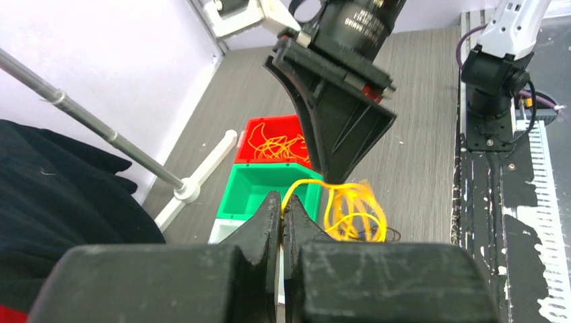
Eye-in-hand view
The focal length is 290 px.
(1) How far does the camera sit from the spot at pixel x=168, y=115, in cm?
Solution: It's about 83.8 cm away.
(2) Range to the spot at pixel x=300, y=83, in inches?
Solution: I'd say 7.8 in.
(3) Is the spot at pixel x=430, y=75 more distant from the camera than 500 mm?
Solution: yep
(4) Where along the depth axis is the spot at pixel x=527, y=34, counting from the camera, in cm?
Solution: Roughly 40.1 cm.
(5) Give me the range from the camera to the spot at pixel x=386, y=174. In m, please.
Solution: Maybe 0.561 m.
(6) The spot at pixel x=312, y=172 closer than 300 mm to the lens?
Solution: nope
